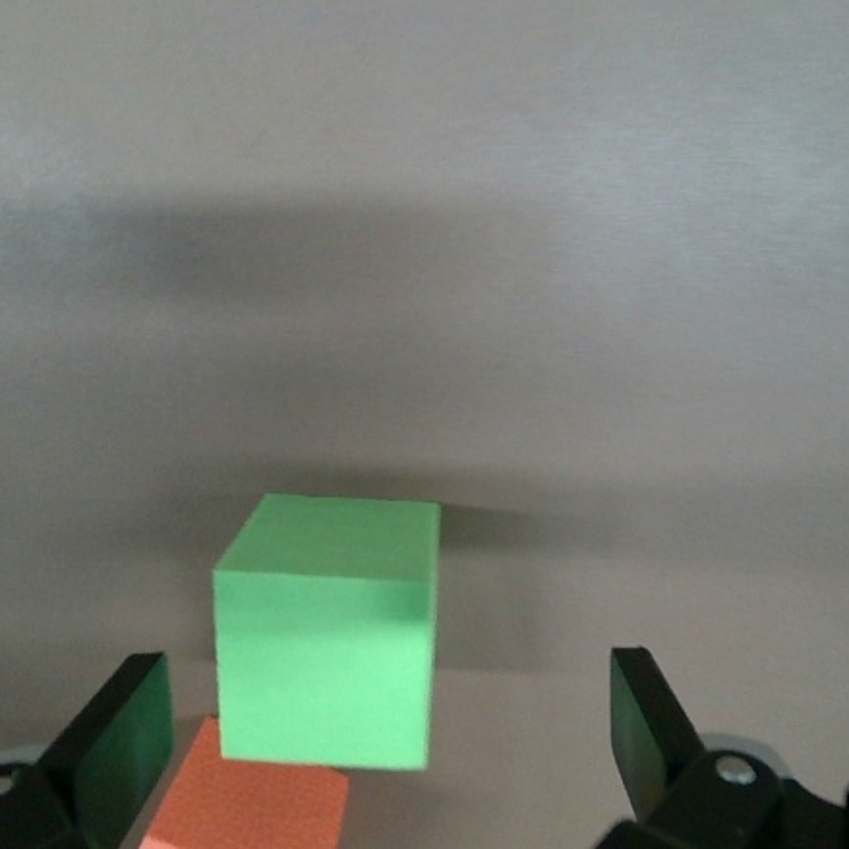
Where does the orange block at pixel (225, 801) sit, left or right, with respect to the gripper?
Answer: Left.
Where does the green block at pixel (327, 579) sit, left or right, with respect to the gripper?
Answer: Left.
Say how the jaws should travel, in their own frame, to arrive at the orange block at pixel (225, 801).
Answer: Left 6.4 cm, down 9.6 cm, forward 8.6 cm.
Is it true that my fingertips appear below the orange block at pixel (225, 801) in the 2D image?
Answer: No.
